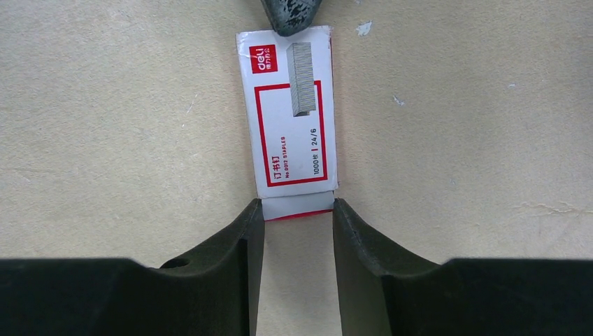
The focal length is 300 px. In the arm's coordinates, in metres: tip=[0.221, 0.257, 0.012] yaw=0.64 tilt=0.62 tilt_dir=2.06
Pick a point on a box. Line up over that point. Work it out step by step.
Box: pixel (284, 63)
Where the gripper would land: (298, 204)
Offset right in the picture ≈ -0.007 m
Offset up in the picture ≈ 0.065 m
Picture right, in the arm's axes = (cos(yaw), sin(yaw)) = (cos(0.64), sin(0.64)) = (0.802, 0.597)
Picture up, in the arm's axes = (-sin(yaw), cos(yaw)) = (-0.597, 0.802)
Move = offset right × picture right + offset up × picture up = -0.007 × (0.802, 0.597) + 0.065 × (-0.597, 0.802) = (-0.044, 0.048) m
New position = tip + move = (0.221, 0.257) + (-0.044, 0.048) = (0.177, 0.305) m
Distance to move = √((-0.044)² + 0.048²) = 0.065 m
Lined up to begin with (within 0.02 m)? 0.065 ≥ 0.02, so no
